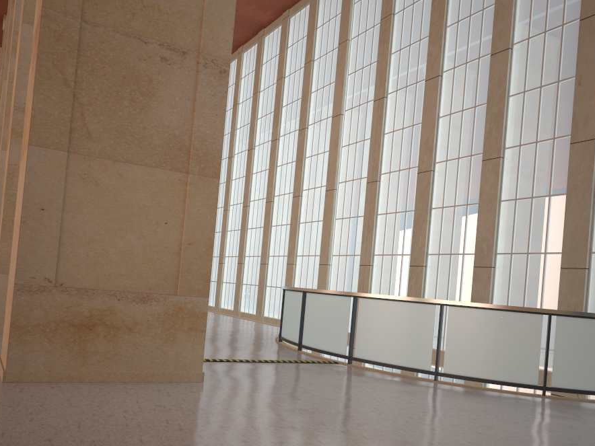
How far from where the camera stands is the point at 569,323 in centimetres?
1171

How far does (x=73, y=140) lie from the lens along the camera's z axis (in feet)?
30.9

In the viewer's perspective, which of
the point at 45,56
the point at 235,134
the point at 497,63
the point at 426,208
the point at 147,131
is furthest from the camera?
the point at 235,134

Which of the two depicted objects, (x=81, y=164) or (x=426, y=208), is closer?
(x=81, y=164)

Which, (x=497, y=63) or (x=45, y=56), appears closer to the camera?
(x=45, y=56)

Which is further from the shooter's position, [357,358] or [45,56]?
[357,358]

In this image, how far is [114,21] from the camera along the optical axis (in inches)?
387

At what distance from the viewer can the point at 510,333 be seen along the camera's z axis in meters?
12.0

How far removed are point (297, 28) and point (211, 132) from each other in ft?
81.8

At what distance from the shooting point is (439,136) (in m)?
21.9

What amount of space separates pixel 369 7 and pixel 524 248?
14.5m

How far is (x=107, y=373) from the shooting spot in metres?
9.35

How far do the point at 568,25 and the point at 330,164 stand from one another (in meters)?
12.7

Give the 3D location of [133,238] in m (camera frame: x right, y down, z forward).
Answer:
(-2.65, 0.26, 9.74)

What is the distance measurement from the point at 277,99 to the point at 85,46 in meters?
25.3

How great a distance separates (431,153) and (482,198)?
10.8ft

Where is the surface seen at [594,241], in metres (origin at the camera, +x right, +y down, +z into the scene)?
(7.95, 0.50, 15.72)

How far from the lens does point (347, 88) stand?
92.2 feet

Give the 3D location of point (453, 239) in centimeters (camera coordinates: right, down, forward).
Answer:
(541, 56, 2046)

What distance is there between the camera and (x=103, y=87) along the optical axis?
9.67 m

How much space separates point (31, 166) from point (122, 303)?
245cm

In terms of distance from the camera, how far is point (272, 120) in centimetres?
3513

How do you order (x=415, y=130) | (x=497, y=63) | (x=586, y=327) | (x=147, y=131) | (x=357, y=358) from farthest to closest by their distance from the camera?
1. (x=415, y=130)
2. (x=497, y=63)
3. (x=357, y=358)
4. (x=586, y=327)
5. (x=147, y=131)
